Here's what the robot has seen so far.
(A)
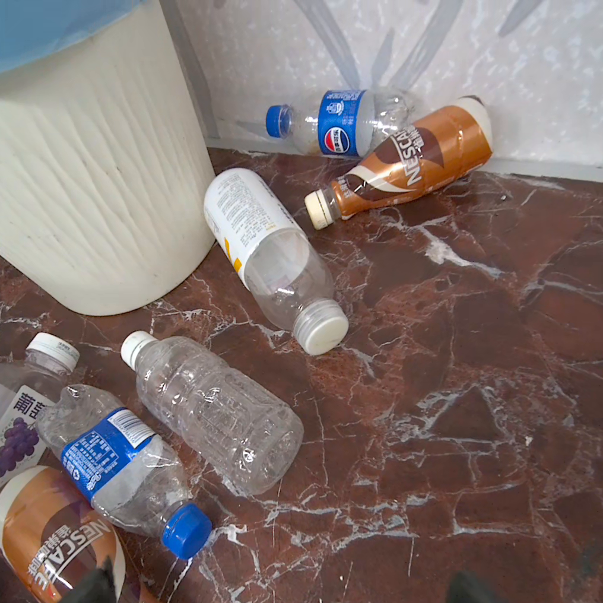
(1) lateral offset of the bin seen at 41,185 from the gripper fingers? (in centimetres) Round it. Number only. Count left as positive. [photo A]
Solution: 16
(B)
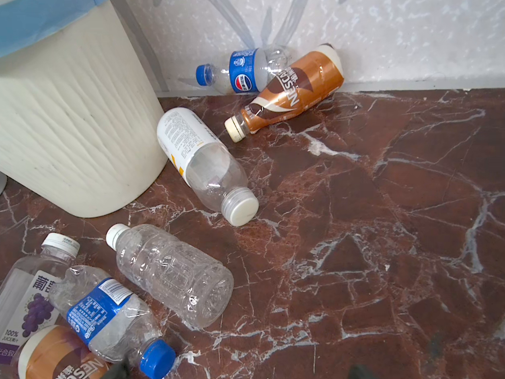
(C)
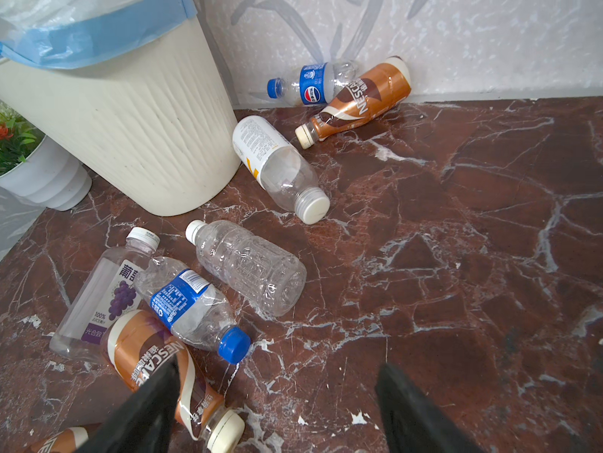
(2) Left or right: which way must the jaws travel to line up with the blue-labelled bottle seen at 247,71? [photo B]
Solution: right
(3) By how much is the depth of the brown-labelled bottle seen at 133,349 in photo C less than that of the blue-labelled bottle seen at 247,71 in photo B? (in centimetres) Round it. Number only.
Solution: 16
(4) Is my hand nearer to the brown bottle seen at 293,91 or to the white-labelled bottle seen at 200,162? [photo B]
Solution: white-labelled bottle
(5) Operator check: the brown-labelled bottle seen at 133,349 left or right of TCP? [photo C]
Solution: left
